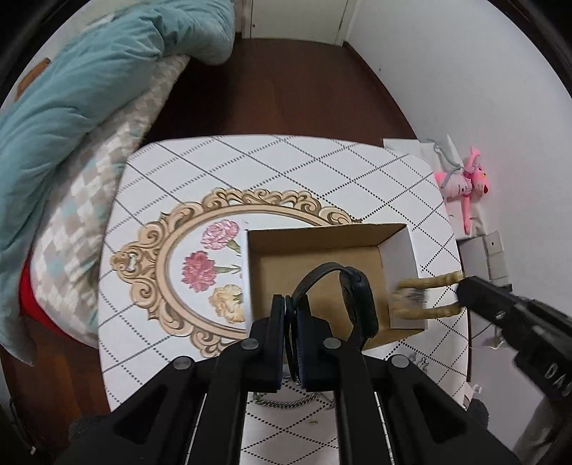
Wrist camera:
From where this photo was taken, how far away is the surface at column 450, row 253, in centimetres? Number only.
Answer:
29.8
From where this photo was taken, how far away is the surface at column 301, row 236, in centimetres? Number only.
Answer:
22.1
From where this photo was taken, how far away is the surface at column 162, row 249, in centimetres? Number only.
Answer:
24.5
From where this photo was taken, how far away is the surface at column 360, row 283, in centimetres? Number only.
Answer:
10.8
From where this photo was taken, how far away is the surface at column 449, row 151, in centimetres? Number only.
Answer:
64.0
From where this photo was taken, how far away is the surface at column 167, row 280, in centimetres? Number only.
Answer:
23.4
